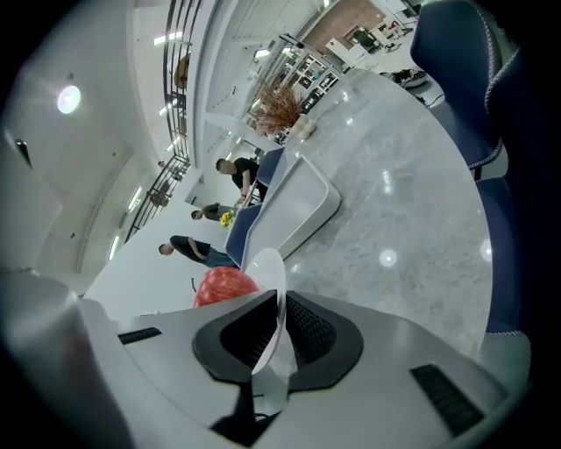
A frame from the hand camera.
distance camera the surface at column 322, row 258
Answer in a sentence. In this image, the depth of the surface at column 322, row 258 is roughly 198 millimeters.
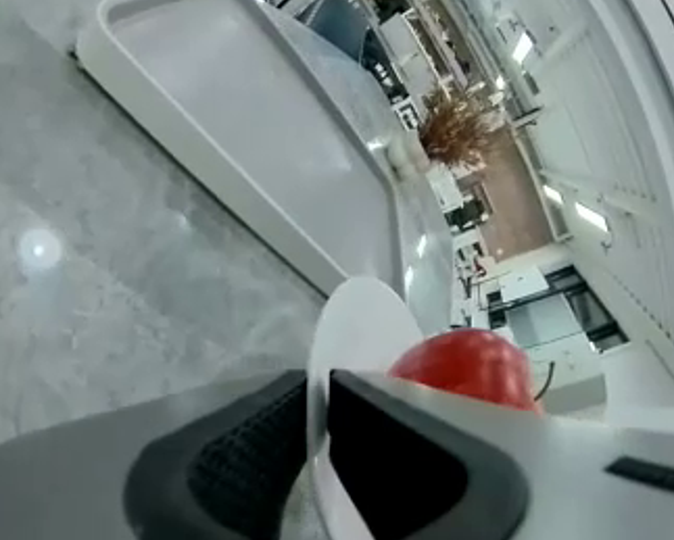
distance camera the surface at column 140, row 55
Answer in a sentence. In this image, the depth of the surface at column 140, row 55 is roughly 156 millimeters.
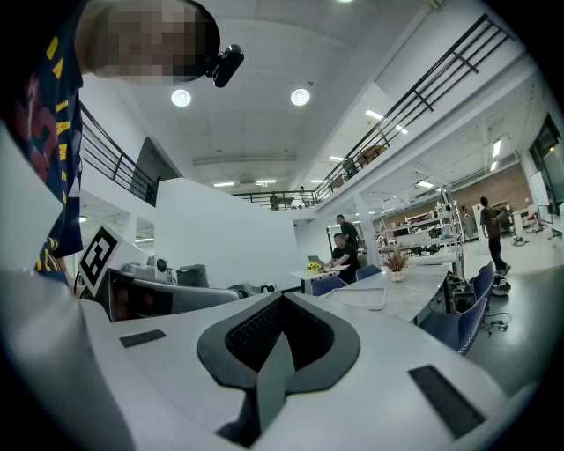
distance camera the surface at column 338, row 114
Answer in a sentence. In this image, the depth of the surface at column 338, row 114 is roughly 3243 millimeters.
